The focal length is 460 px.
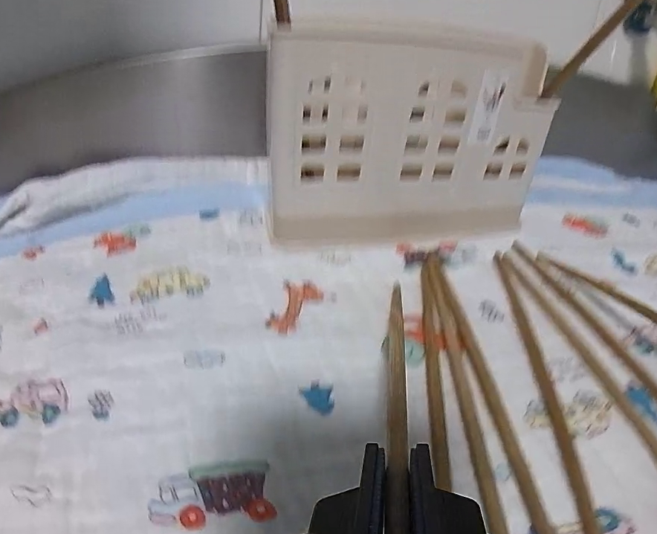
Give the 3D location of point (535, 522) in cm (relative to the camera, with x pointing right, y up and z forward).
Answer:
(8.3, -10.4, 15.3)

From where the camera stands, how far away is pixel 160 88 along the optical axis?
32.9cm

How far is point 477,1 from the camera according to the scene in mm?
357

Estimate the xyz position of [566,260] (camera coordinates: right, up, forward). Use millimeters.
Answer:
(175, 9, 308)

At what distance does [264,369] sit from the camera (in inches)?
8.69

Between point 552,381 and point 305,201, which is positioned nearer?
point 552,381

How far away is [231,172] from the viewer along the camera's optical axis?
14.46 inches

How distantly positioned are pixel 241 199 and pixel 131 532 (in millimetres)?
254

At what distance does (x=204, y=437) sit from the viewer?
188 mm

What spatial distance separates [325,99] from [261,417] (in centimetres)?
17.0

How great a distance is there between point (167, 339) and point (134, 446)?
66 mm

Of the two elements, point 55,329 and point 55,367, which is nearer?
point 55,367

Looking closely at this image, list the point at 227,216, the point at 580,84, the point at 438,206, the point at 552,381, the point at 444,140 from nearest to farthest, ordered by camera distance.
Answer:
the point at 552,381, the point at 444,140, the point at 438,206, the point at 227,216, the point at 580,84

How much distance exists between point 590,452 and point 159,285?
257 mm

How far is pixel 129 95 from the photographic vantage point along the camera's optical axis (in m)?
0.325

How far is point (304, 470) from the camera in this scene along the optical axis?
177 millimetres

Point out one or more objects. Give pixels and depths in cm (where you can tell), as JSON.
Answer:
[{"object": "wooden chopstick", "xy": [395, 381]}, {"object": "beige utensil holder", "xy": [406, 135], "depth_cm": 26.6}]

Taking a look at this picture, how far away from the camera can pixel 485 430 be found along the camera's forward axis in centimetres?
19.2
